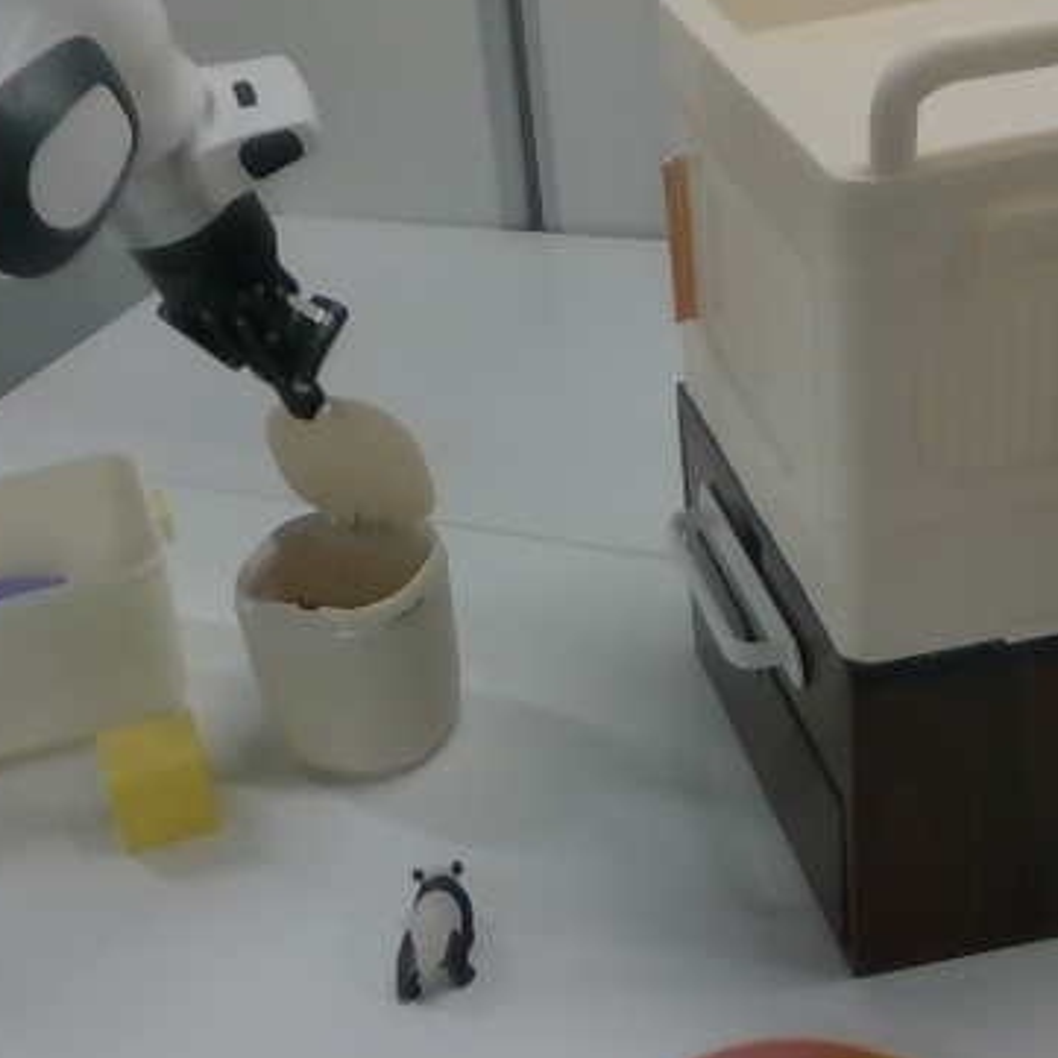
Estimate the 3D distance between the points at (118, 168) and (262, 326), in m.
0.188
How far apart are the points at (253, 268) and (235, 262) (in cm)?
1.3
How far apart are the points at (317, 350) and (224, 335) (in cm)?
6.3
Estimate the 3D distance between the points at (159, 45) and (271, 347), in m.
0.205
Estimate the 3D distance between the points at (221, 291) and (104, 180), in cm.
14.2
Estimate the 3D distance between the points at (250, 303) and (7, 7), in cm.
23.6
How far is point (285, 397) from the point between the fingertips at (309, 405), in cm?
2.3
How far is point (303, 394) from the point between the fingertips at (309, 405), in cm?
2.4
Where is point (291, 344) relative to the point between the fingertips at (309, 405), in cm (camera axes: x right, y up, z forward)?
-0.7, 3.1, -3.9
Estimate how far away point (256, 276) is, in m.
0.959
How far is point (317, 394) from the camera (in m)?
1.069
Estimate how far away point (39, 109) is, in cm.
78.4
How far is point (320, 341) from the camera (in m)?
0.983
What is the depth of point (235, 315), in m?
0.987
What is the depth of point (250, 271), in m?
0.955
